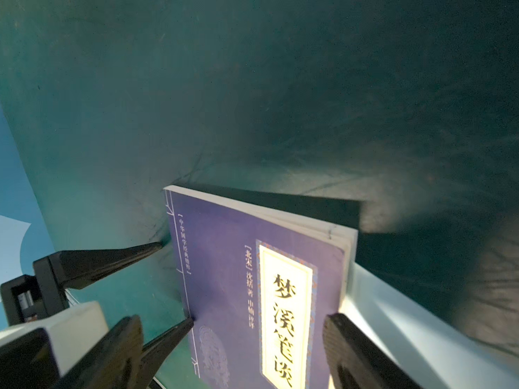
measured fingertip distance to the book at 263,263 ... 4.3 centimeters.
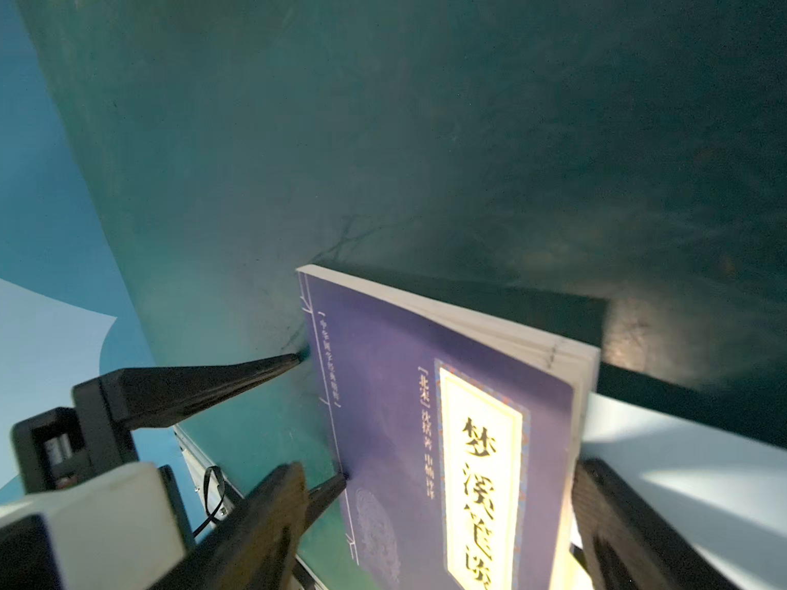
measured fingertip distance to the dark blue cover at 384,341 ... 5.3 centimeters.
